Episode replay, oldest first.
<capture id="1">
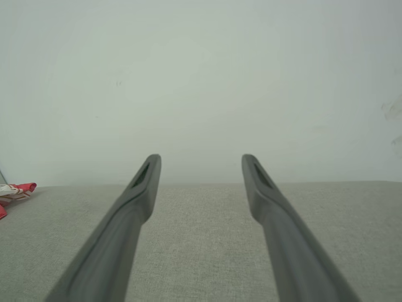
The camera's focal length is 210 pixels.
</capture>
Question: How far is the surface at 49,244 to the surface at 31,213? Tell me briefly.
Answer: Somewhere around 0.164 m.

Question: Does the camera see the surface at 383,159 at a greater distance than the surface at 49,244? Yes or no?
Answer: Yes.

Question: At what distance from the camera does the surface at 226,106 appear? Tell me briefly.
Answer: I'd say 0.567 m.

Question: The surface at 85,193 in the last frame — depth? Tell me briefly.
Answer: That's 0.511 m.

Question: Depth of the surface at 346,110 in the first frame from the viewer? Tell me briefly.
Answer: About 0.521 m from the camera.

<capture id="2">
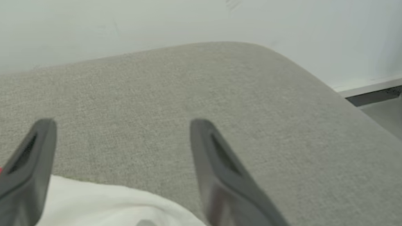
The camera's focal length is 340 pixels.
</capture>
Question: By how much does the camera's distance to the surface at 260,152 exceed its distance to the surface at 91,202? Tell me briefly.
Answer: Something like 0.099 m.

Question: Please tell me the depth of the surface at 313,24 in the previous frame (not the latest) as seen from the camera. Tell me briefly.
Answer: I'd estimate 0.466 m.

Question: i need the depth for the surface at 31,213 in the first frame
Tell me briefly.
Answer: 0.444 m.

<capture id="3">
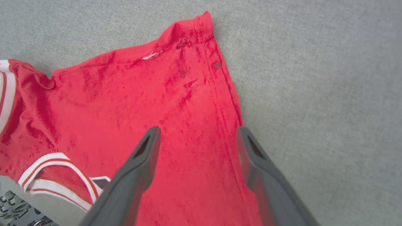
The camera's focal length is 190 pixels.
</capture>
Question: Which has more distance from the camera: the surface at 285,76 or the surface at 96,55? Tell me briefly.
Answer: It's the surface at 96,55.

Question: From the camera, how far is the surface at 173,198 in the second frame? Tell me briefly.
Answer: Estimated at 0.232 m.

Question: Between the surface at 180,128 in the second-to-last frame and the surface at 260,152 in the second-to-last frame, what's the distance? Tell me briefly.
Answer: About 0.066 m.

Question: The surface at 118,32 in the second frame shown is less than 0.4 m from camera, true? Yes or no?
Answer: No.

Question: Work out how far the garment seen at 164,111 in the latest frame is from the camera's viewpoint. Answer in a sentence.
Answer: The camera is 0.209 m from the garment seen at 164,111 in the latest frame.

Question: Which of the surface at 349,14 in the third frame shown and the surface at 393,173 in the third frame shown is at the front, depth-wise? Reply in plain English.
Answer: The surface at 393,173 in the third frame shown, I think.

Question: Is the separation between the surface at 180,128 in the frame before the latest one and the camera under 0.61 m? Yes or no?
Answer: Yes.

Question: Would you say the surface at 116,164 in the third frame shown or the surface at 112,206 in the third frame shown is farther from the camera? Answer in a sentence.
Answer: The surface at 116,164 in the third frame shown sits farther back.

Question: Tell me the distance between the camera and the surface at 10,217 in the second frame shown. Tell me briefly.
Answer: Close to 0.068 m.

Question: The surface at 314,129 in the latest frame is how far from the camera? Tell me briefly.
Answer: About 0.194 m.

